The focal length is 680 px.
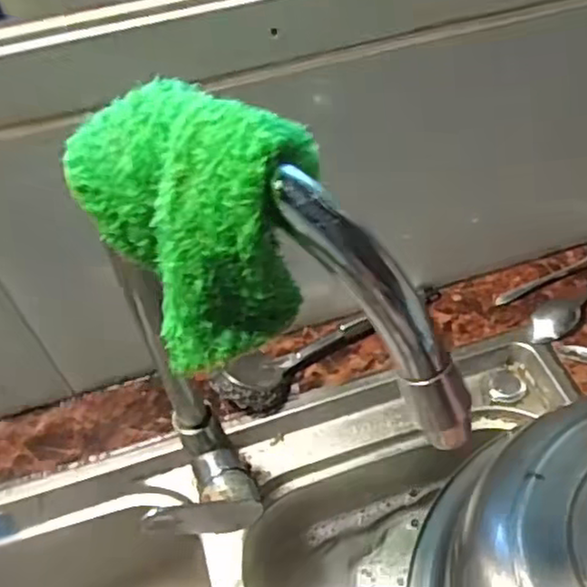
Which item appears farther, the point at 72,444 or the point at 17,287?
the point at 72,444

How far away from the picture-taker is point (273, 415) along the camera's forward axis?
0.62 m

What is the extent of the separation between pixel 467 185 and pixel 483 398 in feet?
0.88

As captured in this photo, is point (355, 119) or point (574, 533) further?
point (355, 119)

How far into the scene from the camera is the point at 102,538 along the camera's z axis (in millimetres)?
756

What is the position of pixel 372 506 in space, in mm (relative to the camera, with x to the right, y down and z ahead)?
(79, 211, 647)

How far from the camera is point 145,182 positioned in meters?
0.28

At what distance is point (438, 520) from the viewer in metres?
0.50

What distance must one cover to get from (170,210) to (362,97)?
1.746 feet

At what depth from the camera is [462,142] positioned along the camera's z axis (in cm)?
76.3

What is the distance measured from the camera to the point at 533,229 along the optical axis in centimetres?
74.9

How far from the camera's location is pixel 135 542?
0.78 metres

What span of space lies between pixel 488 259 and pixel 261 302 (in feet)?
1.78

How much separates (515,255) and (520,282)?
0.200 feet

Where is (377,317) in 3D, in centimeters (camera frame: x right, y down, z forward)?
(3.5, 1.0, 27.2)

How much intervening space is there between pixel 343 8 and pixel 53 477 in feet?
1.71

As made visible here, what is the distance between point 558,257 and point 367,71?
0.28 m

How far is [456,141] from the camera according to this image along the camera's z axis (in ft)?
2.51

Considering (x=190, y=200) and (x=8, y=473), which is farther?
(x=8, y=473)

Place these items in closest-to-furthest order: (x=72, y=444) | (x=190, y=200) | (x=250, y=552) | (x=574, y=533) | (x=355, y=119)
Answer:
(x=190, y=200) → (x=574, y=533) → (x=250, y=552) → (x=72, y=444) → (x=355, y=119)

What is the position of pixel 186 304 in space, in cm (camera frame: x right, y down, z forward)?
(-4.2, 0.5, 27.9)

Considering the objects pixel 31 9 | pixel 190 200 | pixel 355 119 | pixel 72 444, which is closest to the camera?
pixel 190 200

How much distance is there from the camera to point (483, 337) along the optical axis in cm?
65.5
